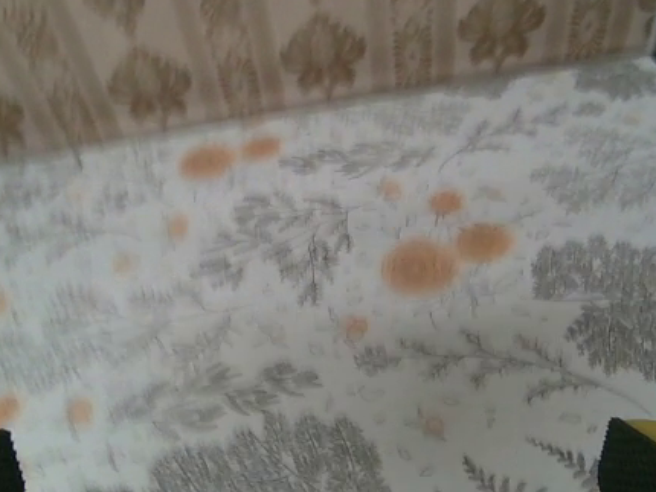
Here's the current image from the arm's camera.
The estimated depth of the point at (162, 437) from the camera is 28.3 cm.
The Euclidean distance from the point at (247, 396) to the point at (162, 437) measures 4.5 cm.
Between the point at (92, 6) and the point at (96, 413), the distance is 28.9 cm.
Of the point at (63, 267) and the point at (247, 396), the one in front from the camera's view is the point at (247, 396).
The Euclidean distance from the point at (63, 267) to the point at (257, 337) measures 14.5 cm.
The point at (257, 337) is at a depth of 31.7 cm.
